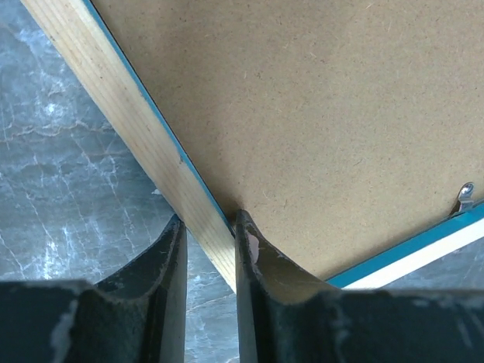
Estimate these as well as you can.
(1) From fingertips to the brown hardboard backing seen at column 347, row 101, what's the distance, in millimeters? No need to be exact. Reply in plain English.
Solution: The gap between the jaw tips and the brown hardboard backing seen at column 347, row 101 is about 77 millimetres.
